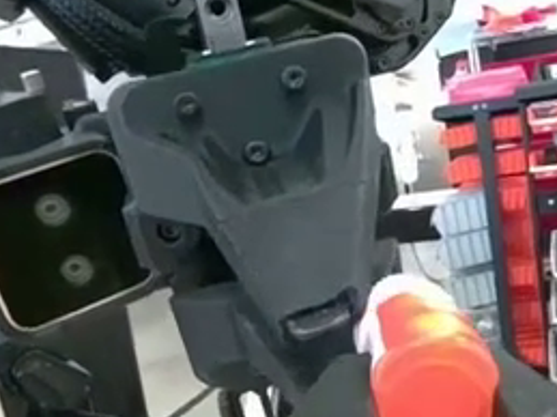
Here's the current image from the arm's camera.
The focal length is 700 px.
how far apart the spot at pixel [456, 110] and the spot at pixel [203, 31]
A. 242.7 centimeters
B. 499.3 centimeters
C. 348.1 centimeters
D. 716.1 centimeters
A.
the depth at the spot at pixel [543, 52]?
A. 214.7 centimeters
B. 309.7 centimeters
B.
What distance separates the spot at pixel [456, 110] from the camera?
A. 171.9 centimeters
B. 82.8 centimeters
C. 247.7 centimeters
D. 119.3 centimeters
C.
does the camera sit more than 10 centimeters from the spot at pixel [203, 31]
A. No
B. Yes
B.
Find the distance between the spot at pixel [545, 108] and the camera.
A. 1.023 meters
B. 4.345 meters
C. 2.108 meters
C.
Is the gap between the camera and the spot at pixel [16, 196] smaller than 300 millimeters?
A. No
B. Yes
B.
